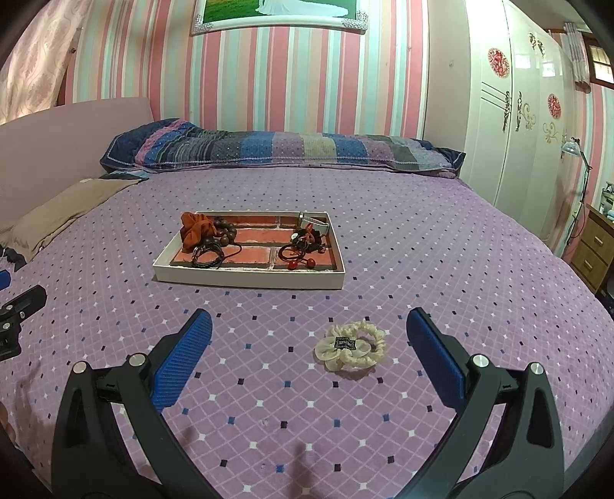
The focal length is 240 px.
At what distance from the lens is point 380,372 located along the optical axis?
0.800 feet

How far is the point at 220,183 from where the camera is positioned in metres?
0.896

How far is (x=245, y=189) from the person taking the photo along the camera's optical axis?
79.7 cm

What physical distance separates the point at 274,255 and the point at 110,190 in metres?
0.920

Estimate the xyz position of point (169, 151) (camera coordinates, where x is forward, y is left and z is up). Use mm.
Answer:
(1112, 777, 526)

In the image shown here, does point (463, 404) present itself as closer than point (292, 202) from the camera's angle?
Yes

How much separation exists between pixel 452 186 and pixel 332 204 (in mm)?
805

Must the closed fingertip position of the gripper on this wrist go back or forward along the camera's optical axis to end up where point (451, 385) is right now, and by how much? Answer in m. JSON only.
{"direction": "back", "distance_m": 0.074}

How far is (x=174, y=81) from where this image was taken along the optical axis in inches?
53.97

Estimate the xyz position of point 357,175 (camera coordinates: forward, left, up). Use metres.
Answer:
(1.057, -0.236, 0.317)

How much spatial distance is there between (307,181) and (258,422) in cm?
86.6

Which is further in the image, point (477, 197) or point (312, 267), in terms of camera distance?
point (477, 197)

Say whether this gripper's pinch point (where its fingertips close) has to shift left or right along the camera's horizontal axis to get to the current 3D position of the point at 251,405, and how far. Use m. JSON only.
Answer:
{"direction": "left", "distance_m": 0.059}

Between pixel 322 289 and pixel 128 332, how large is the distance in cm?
31.7

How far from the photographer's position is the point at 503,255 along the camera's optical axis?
1.600ft

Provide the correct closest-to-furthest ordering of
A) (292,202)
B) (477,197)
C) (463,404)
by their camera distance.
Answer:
(463,404), (292,202), (477,197)

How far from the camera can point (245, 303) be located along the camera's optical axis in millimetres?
342

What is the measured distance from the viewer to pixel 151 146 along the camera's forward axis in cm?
113.2

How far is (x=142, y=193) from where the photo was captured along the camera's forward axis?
0.800 metres

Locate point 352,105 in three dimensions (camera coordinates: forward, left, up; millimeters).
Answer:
(1556, -350, 1047)

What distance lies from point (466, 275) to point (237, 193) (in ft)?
2.335

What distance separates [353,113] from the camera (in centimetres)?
158.7

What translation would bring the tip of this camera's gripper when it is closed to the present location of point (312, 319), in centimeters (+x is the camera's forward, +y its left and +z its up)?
(19.0, -0.8, -6.8)

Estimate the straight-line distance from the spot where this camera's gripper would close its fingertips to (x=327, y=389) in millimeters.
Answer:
159

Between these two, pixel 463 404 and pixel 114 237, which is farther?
pixel 114 237

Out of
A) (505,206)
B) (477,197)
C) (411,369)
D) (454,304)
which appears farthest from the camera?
(505,206)

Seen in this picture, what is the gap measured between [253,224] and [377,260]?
304 millimetres
